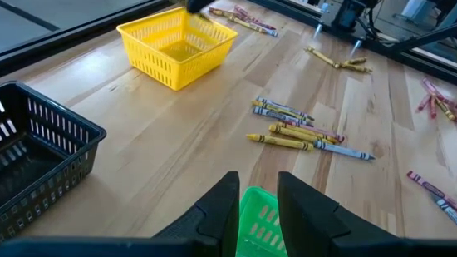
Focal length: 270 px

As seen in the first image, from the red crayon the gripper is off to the left.
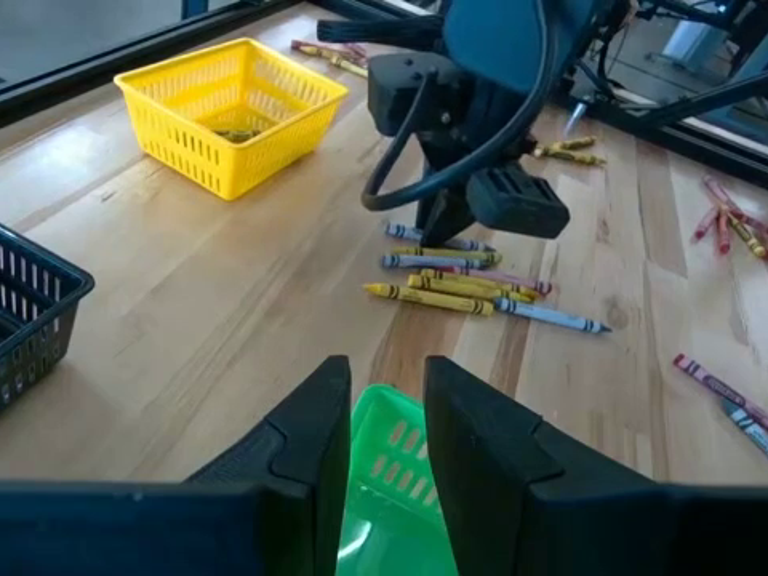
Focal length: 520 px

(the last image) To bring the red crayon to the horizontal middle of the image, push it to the left.
